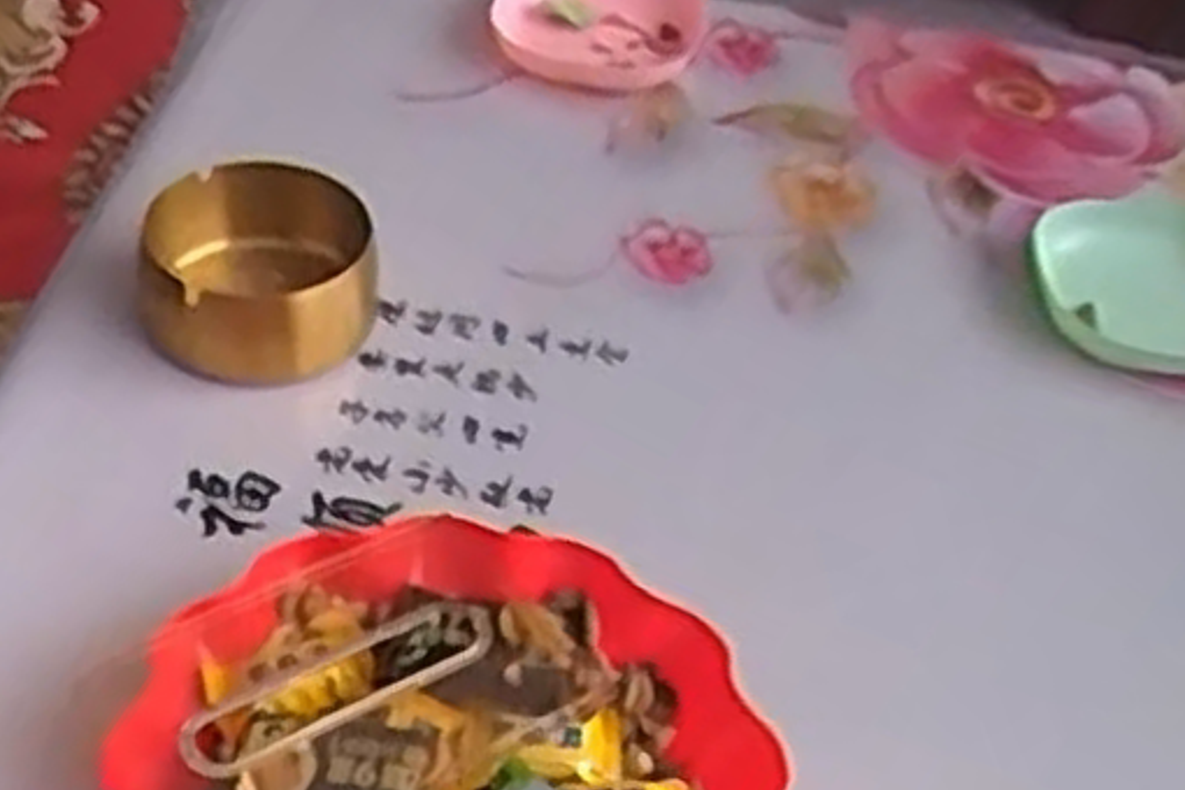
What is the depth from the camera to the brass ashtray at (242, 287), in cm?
77.9
